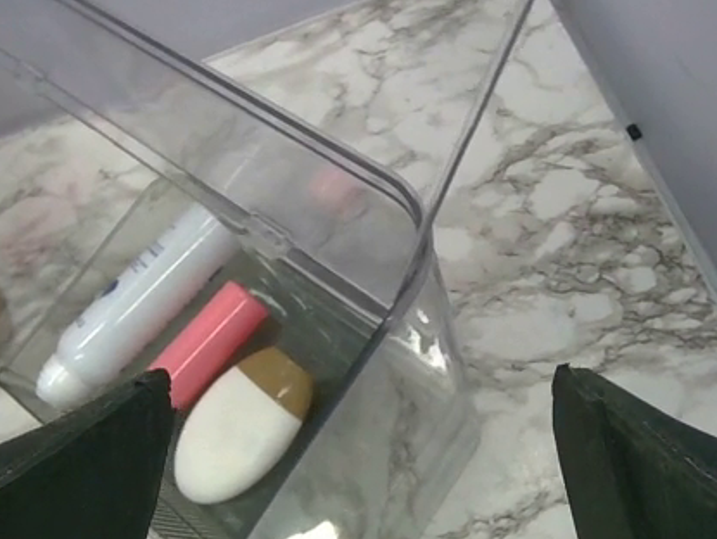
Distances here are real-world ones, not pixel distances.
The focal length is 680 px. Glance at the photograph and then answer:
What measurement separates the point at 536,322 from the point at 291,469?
0.37 meters

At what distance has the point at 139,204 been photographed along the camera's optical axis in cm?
64.0

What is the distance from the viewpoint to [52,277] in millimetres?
632

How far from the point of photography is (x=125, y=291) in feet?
1.40

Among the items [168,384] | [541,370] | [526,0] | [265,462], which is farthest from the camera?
[526,0]

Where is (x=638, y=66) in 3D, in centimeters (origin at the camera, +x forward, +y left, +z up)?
(56.5, -23.6, 17.1)

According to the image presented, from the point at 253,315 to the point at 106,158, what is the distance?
1.117 ft

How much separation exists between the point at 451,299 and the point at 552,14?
0.30 metres

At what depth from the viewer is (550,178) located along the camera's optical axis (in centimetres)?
56.5

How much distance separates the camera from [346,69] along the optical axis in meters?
0.66

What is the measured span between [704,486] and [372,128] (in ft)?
1.86

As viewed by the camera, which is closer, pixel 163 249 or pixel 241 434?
pixel 241 434

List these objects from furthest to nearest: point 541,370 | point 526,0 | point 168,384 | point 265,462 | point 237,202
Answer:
point 526,0 → point 541,370 → point 265,462 → point 237,202 → point 168,384

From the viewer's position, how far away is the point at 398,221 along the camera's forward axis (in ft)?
0.70

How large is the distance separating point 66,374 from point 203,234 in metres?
0.12

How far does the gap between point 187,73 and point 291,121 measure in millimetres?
51

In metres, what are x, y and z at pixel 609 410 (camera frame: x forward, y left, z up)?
(0.110, -0.042, -0.023)

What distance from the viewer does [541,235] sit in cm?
54.7

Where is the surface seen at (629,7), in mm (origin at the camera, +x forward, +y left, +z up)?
(551, -223, 215)

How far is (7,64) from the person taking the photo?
0.28 metres

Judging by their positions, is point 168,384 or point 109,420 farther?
point 168,384

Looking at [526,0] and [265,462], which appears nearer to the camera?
[265,462]

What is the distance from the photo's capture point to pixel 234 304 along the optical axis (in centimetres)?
42.0
